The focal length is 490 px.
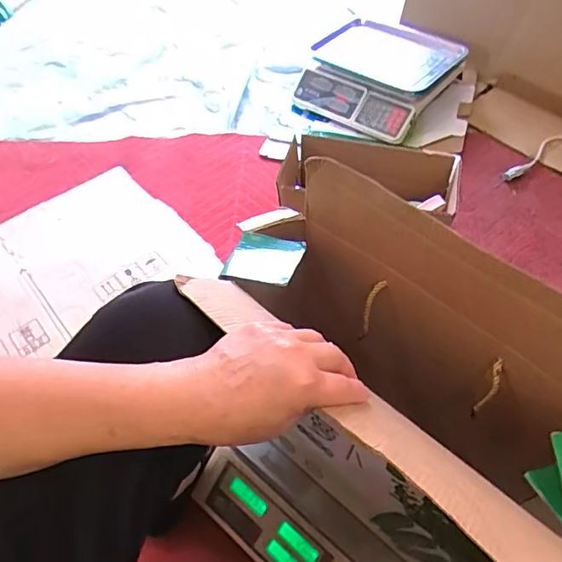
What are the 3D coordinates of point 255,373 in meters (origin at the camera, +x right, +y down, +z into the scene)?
(-0.016, 0.058, 0.305)

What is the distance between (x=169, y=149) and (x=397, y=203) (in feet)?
2.980

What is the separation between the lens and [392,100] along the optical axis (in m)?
1.184

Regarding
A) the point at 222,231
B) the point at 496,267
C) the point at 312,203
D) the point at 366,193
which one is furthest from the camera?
the point at 222,231

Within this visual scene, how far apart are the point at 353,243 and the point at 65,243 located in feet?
2.411

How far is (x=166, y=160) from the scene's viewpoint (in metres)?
1.168

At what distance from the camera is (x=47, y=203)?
3.607 ft

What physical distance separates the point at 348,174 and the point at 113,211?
762 millimetres

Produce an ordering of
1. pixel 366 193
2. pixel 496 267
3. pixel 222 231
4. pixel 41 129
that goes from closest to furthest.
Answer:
1. pixel 496 267
2. pixel 366 193
3. pixel 222 231
4. pixel 41 129

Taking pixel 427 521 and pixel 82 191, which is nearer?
pixel 427 521

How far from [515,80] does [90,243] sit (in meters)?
1.147

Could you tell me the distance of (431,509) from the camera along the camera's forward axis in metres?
0.443

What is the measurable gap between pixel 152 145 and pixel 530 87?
0.994 metres

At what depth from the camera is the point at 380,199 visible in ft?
1.425

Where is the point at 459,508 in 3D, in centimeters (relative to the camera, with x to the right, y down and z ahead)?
(10.6, 13.6, 29.0)

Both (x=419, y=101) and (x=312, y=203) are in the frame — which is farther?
(x=419, y=101)

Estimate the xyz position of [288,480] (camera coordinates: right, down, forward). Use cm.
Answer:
(0.9, 25.4, 62.1)

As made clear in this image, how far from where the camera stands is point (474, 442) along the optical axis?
1.736ft

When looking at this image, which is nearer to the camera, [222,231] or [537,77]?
[222,231]

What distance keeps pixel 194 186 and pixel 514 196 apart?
72.2 cm

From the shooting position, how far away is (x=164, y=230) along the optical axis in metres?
1.037

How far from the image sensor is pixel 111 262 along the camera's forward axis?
1005 millimetres

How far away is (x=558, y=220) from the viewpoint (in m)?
1.019
